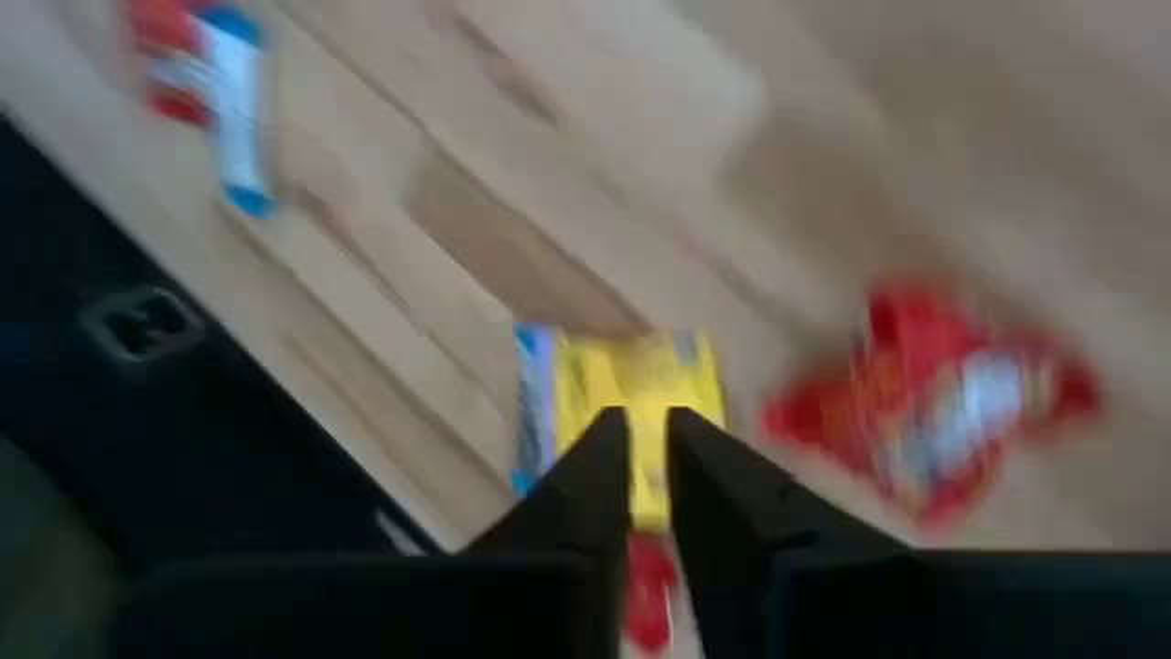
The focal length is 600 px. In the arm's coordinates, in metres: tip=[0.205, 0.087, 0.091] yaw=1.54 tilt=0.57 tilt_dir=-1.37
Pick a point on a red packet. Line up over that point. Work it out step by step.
Red packet: at (948, 390)
Going straight down, the gripper lands at: (800, 264)
Offset right in the picture: about 0.048 m
Offset up in the picture: about -0.021 m
Picture right, in the arm's axes = (cos(yaw), sin(yaw)) = (cos(1.54), sin(1.54)) = (0.031, 1.000)
Picture up, in the arm's axes = (-sin(yaw), cos(yaw)) = (-1.000, 0.031)
Move = offset right * picture right + offset up * picture up = 0.048 * (0.031, 1.000) + (-0.021) * (-1.000, 0.031) = (0.022, 0.047) m
Goal = tip + move = (0.205, 0.087) + (0.022, 0.047) = (0.227, 0.134) m
Distance to move = sqrt(0.022^2 + 0.047^2) = 0.052 m
Lined up to begin with (within 0.02 m)? 0.052 >= 0.02, so no
